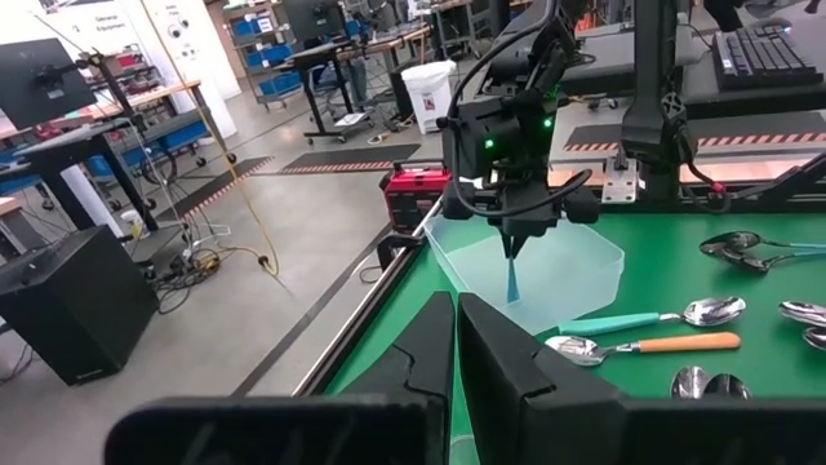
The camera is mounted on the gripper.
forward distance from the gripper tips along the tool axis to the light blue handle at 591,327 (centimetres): 31.5
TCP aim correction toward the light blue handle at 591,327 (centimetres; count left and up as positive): [-18.8, -20.4]
